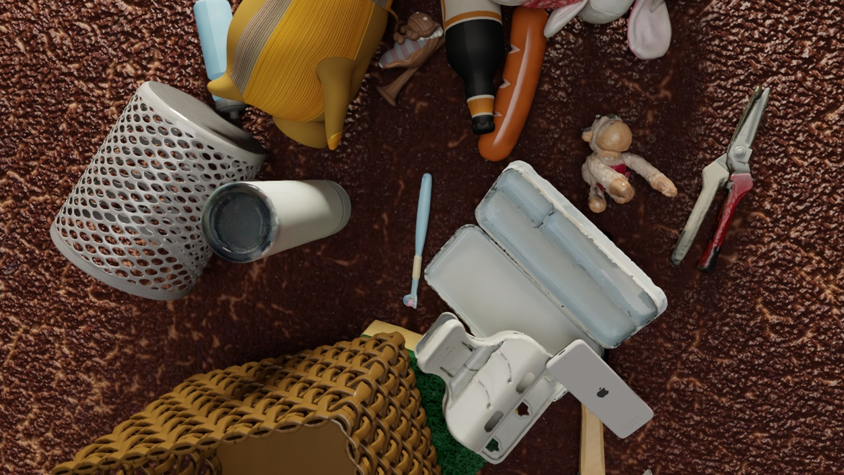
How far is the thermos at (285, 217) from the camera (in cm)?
59.1
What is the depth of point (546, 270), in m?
0.601
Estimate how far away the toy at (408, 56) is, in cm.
64.2
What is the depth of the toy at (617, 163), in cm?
61.7
